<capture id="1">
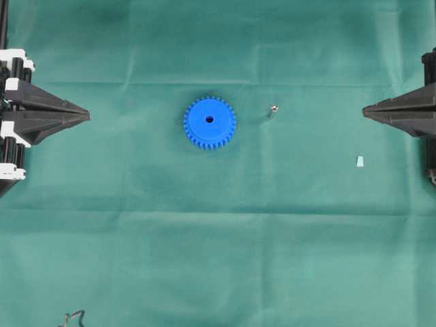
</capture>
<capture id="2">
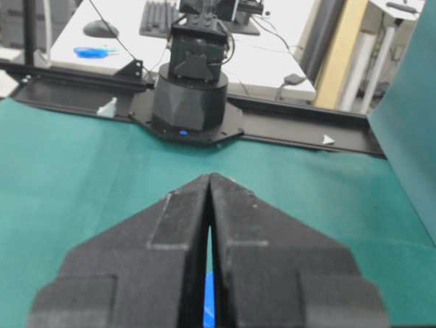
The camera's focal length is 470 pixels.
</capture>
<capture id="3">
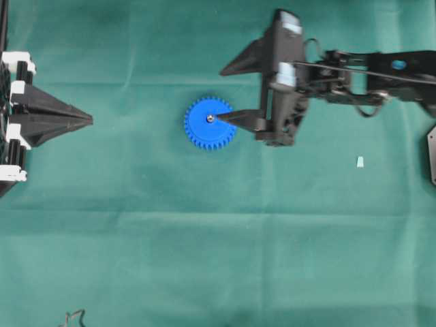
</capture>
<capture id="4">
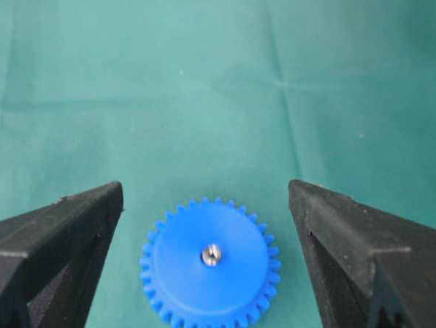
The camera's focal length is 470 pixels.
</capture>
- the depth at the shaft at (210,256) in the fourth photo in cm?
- 29.0 centimetres
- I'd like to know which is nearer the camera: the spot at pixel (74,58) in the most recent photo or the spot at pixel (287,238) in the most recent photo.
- The spot at pixel (287,238) in the most recent photo
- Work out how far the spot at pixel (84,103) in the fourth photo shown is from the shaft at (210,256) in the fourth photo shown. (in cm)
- 17.7 centimetres
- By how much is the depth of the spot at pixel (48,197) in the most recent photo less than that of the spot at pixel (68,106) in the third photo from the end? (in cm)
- 46.9 centimetres
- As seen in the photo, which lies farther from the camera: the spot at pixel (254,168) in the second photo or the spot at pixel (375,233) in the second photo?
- The spot at pixel (254,168) in the second photo
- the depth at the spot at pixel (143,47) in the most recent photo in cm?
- 41.7 centimetres
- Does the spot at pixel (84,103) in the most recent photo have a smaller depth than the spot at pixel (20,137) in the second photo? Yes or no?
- Yes
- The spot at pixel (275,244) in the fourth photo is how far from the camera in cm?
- 33.9 centimetres
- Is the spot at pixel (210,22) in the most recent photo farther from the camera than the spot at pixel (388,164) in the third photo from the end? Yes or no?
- No
